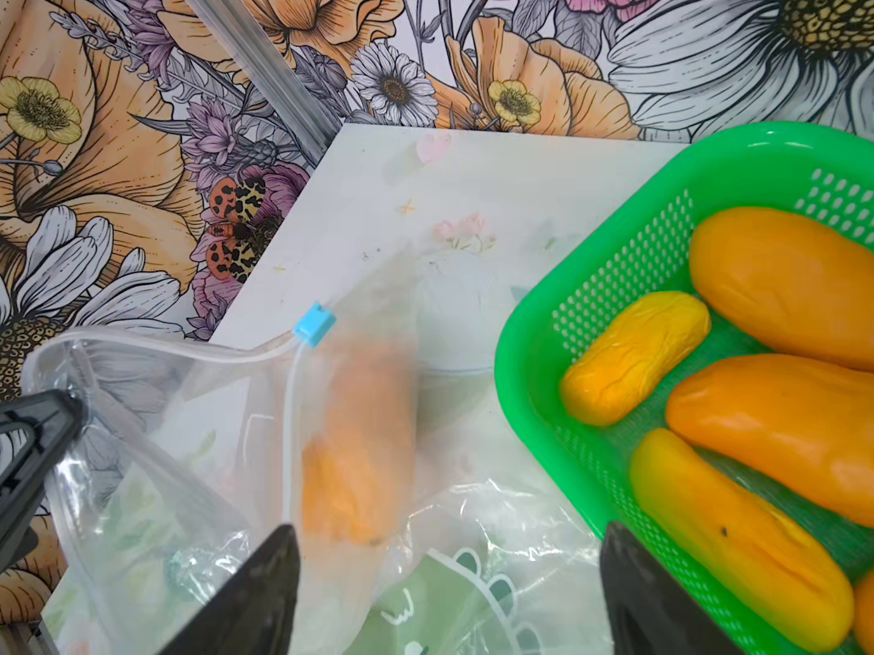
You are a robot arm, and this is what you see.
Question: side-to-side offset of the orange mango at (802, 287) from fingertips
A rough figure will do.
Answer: I'd say 9 inches right.

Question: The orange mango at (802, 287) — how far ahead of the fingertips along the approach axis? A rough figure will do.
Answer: 7 inches.

